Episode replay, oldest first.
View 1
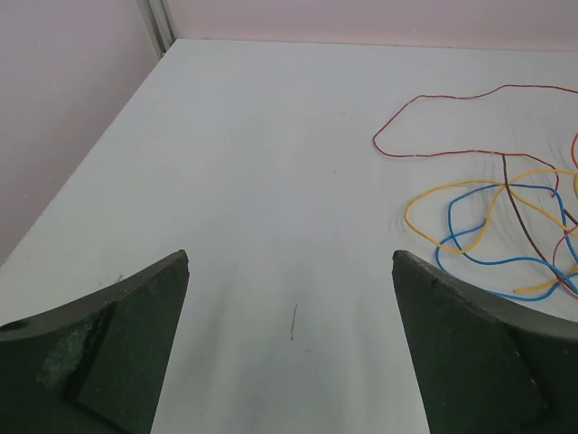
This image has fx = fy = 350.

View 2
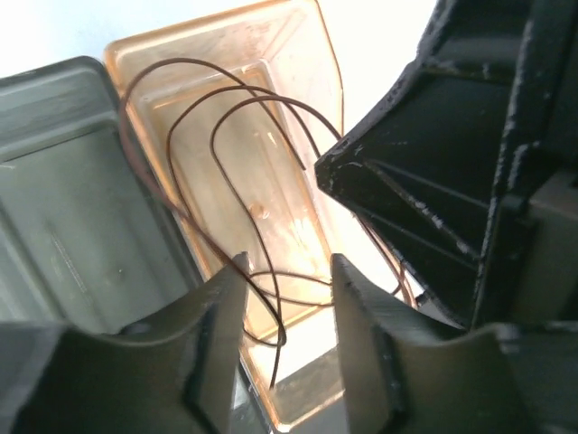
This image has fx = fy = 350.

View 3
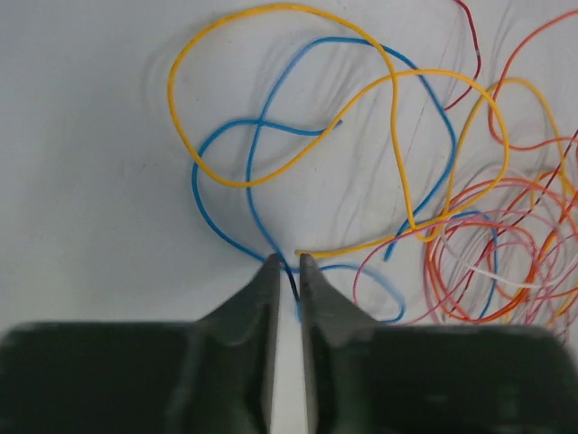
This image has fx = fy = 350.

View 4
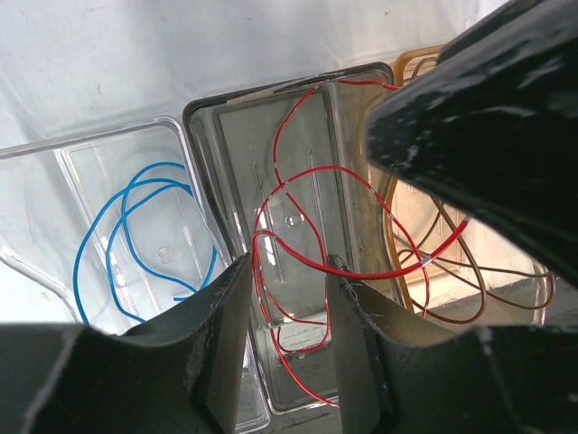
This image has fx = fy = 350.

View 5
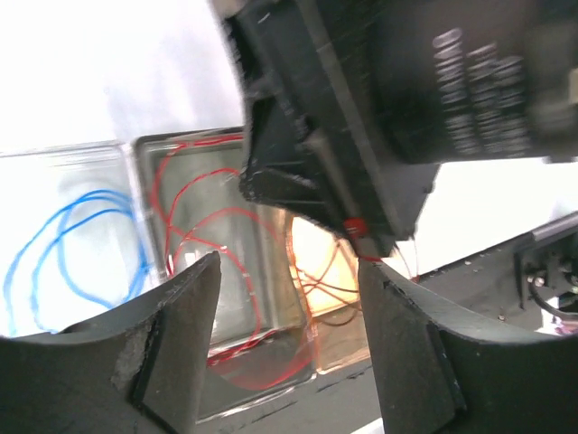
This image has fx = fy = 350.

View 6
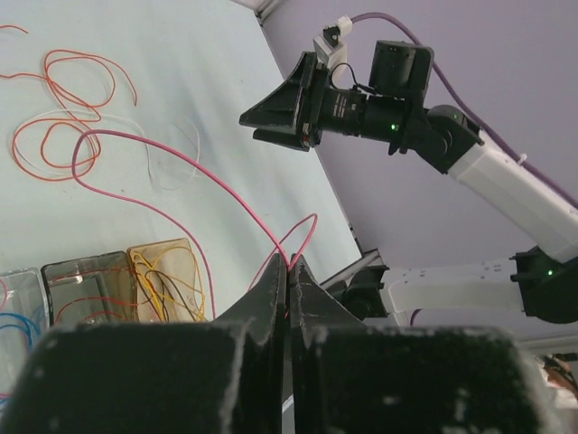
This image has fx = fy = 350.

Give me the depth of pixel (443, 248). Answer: 82.7 centimetres
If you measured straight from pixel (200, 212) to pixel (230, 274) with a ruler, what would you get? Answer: 10.8 centimetres
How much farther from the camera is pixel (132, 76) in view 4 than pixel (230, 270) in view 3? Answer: 2.2 centimetres
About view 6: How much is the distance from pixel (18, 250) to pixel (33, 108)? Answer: 17.9 centimetres
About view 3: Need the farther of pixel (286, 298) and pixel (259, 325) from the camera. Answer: pixel (286, 298)
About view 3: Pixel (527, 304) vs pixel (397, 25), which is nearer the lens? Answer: pixel (397, 25)
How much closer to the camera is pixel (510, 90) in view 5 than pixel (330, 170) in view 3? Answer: 9.2 centimetres
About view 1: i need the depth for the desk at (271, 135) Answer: 35.9 centimetres
